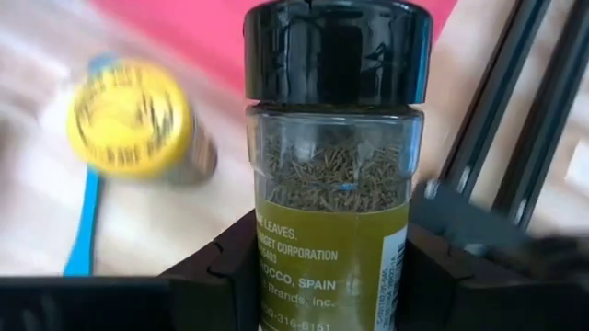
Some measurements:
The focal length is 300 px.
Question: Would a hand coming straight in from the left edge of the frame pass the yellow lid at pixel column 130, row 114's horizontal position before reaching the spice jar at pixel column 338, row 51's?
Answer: yes

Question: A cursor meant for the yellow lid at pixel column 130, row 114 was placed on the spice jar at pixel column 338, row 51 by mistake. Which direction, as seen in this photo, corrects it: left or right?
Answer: left

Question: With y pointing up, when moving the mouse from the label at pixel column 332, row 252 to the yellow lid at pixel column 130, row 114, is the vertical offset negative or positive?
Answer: positive

